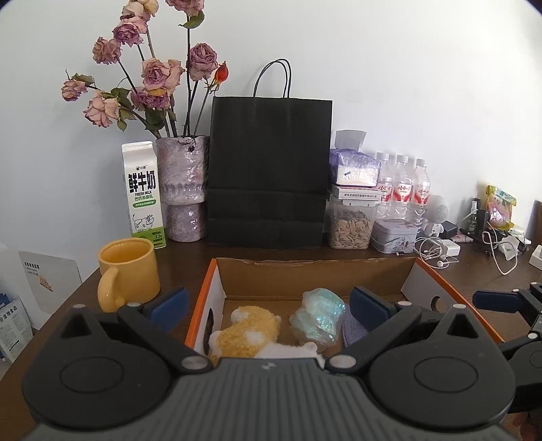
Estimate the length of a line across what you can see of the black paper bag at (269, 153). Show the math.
True span ≈ 24.7 cm
Edge pixels: (209, 150), (328, 156)
Apparent span = √((328 − 209)² + (156 − 150)²) = 119 px
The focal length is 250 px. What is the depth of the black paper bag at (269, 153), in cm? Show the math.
Distance from the camera = focal length × true span ÷ apparent span = 250 × 24.7 ÷ 119 = 51.9 cm
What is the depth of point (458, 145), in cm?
58.9
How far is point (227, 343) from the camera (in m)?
0.215
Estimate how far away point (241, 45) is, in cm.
51.3
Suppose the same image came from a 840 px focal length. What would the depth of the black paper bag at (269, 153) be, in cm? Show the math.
Distance from the camera = focal length × true span ÷ apparent span = 840 × 24.7 ÷ 119 = 174.4 cm
